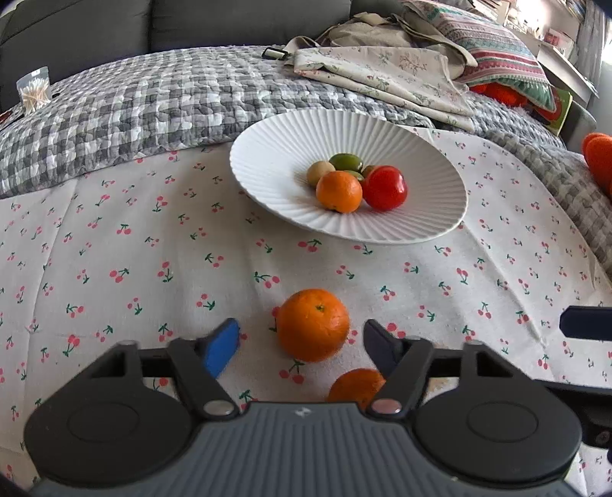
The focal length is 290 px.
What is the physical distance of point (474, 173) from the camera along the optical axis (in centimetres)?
31.7

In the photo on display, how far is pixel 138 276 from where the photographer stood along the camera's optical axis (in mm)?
187

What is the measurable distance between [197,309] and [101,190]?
0.648ft

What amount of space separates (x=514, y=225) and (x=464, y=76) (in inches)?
16.94

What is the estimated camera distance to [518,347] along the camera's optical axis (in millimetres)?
169

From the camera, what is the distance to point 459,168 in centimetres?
32.4

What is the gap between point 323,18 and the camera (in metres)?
0.581

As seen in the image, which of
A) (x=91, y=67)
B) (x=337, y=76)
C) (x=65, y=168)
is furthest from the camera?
(x=91, y=67)

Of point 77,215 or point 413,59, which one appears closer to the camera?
point 77,215

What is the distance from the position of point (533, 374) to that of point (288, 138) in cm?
31.9

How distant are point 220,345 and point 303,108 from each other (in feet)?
0.995

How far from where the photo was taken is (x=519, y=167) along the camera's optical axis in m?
0.317

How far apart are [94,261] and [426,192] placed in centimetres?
30.1

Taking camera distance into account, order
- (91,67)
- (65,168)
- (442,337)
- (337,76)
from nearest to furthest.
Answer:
(442,337) < (65,168) < (337,76) < (91,67)

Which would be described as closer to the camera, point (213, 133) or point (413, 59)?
point (213, 133)

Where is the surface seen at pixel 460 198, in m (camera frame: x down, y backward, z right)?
(-0.050, -0.217, 0.138)

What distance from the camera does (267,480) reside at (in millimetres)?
38

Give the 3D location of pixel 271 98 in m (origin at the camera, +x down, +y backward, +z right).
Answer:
(-0.196, -0.313, -0.038)

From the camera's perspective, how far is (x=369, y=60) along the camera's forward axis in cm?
44.5

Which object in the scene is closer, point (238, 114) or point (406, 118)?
point (238, 114)

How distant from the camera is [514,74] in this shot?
0.400 meters

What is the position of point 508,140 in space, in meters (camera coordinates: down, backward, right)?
(-0.195, -0.353, 0.344)

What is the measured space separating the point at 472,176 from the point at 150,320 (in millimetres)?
384
